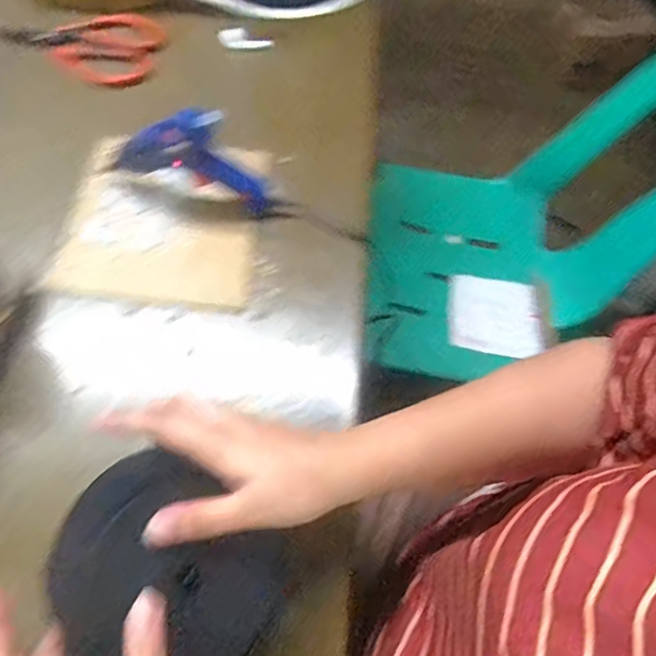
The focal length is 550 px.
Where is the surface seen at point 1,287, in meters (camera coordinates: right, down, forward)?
(-0.247, -0.031, 0.419)

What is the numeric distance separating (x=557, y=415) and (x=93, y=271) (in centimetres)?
37.6

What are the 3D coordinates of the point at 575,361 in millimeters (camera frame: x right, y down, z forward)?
(161, 22, 357)

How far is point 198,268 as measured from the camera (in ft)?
1.567

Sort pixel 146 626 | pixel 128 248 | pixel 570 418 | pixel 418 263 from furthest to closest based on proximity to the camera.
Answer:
pixel 418 263, pixel 128 248, pixel 570 418, pixel 146 626

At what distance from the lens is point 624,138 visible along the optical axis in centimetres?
78.6

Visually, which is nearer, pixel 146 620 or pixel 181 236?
pixel 146 620

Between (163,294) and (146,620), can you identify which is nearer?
(146,620)

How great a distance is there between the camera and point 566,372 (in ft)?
1.155

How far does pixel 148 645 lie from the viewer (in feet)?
0.916

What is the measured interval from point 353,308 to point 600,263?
592 mm

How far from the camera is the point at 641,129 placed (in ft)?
2.501

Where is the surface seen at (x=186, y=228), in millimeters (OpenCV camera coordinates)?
(-123, -87, 482)

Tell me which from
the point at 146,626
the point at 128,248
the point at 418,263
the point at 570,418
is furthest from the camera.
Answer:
the point at 418,263

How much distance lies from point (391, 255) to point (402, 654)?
0.580 m

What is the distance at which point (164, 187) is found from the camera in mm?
488

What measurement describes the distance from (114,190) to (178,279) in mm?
99

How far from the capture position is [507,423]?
13.44 inches

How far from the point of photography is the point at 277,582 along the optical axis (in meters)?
0.350

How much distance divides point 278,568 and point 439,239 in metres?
0.643

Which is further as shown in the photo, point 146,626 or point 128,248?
point 128,248

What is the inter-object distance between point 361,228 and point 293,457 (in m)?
0.241

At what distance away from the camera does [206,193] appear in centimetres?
48.4
